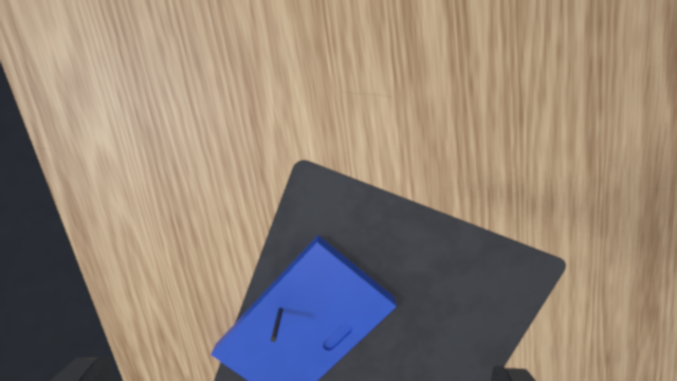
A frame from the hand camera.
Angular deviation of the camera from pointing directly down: 16°
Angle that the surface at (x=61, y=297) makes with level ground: 90°
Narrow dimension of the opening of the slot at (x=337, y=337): 1.0 cm
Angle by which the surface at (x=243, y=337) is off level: 0°
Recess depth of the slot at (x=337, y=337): 0.4 cm
